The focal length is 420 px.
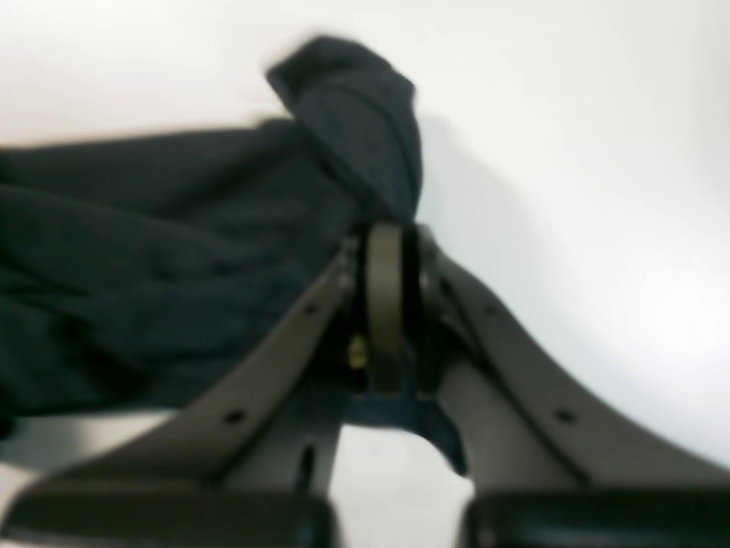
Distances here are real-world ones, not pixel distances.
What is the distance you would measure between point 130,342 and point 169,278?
0.109 ft

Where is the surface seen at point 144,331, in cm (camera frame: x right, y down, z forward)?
(-9.4, 2.5, 18.8)

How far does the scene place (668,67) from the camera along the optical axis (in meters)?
0.167

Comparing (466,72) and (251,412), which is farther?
(466,72)

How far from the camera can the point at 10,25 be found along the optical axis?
0.188 m

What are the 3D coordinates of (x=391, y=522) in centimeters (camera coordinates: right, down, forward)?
(1.6, 14.1, 23.5)

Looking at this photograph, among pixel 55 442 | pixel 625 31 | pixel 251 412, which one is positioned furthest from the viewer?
pixel 55 442

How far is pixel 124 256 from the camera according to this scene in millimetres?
186

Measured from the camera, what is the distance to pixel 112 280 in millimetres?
189

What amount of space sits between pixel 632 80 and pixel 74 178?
241mm

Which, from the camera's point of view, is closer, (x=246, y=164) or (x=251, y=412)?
(x=251, y=412)

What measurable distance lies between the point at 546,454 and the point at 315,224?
13.8 centimetres

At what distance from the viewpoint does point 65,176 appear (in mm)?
186

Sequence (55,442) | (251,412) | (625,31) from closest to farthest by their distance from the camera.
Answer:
(251,412) → (625,31) → (55,442)

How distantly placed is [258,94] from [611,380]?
21.9 centimetres

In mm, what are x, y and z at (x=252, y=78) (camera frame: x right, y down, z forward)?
(-47, -84, 183)

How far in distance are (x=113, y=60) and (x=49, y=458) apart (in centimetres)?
20.3

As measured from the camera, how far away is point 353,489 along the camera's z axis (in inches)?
9.11

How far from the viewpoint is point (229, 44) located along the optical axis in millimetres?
180

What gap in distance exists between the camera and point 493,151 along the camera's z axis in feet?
0.598

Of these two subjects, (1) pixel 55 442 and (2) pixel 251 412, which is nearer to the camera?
(2) pixel 251 412

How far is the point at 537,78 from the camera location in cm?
17.3
